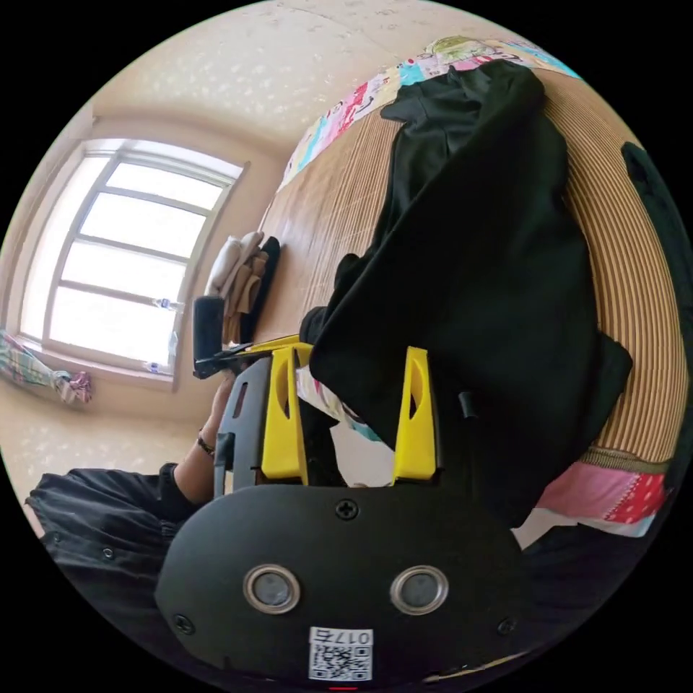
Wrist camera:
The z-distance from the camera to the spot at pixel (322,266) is 406 millimetres.
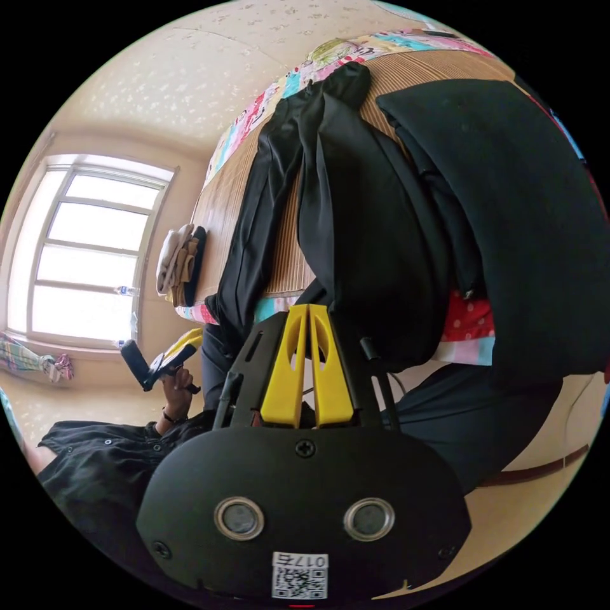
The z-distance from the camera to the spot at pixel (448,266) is 141 millimetres.
